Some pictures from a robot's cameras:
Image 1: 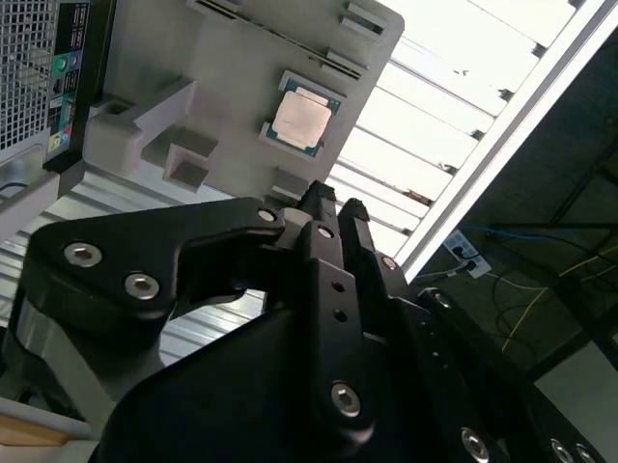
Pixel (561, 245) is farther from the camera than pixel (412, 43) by one hundred centimetres.
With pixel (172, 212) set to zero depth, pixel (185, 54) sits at twenty-two centimetres.
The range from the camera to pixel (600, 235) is one hundred twenty-nine centimetres.
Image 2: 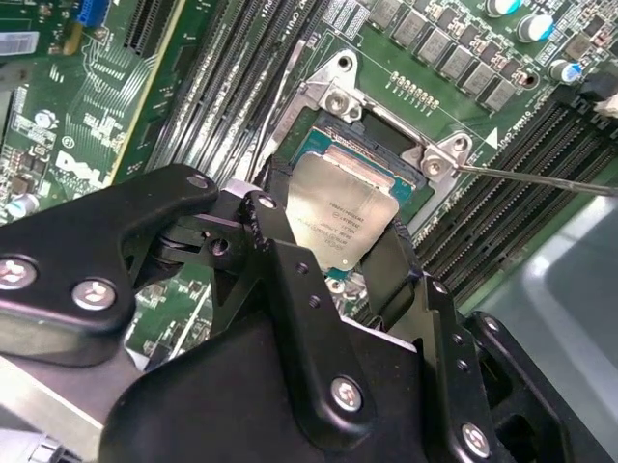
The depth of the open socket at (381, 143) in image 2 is fifteen centimetres.
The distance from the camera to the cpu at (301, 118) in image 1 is thirty-three centimetres.
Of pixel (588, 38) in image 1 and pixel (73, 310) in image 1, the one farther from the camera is pixel (588, 38) in image 1.
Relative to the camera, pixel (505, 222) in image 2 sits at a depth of seventeen centimetres.
